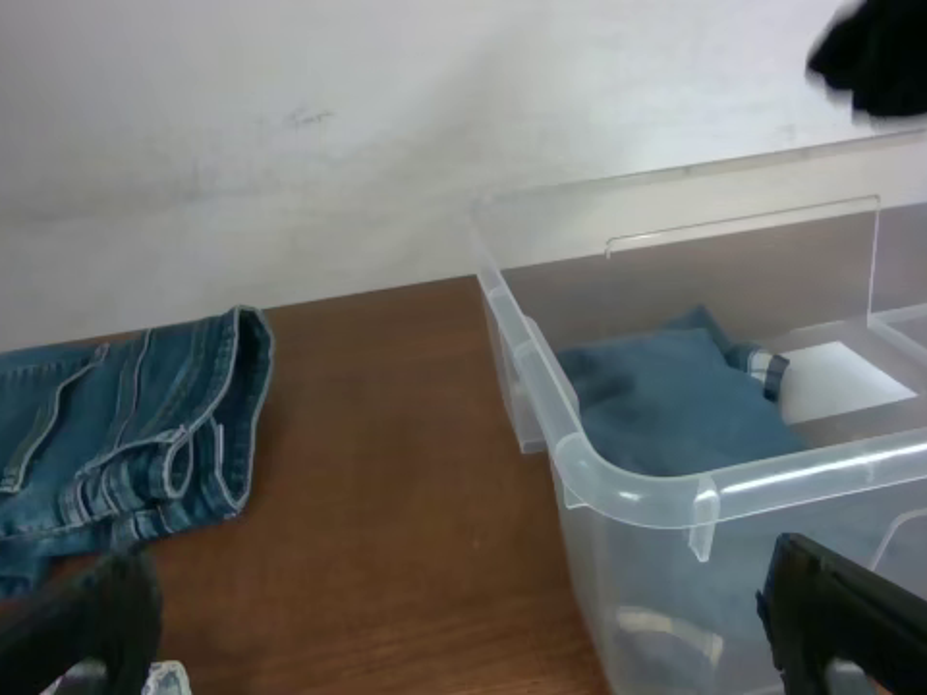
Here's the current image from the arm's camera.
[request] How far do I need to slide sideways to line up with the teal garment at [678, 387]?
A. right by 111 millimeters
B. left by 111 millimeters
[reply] A
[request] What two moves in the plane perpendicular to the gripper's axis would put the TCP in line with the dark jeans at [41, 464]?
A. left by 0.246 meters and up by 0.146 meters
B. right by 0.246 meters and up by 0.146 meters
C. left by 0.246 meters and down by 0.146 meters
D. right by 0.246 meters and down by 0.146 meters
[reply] C
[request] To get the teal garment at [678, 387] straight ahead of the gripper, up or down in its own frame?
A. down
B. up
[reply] A
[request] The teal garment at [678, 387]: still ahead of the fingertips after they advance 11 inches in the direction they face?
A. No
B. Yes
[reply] A
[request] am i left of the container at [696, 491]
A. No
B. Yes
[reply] B
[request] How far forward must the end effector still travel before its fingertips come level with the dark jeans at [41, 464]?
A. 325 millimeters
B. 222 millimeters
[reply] B
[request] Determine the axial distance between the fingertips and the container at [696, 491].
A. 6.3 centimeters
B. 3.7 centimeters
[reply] B
